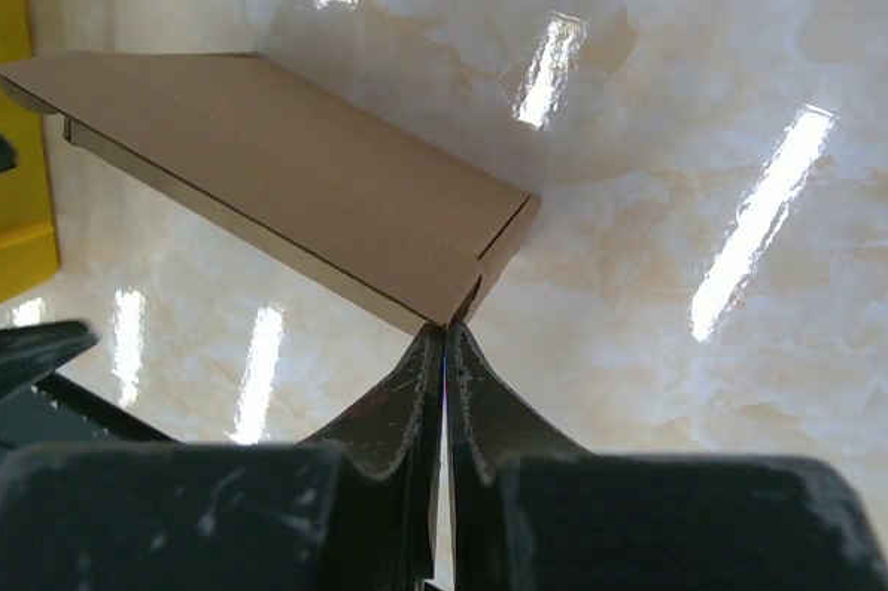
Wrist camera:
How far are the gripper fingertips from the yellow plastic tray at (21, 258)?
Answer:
My estimate: 25.2 cm.
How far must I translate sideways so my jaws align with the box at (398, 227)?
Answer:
From here, 1.2 cm to the left.
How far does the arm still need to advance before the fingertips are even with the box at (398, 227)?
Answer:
2.0 cm.
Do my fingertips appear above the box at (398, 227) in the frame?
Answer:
No.
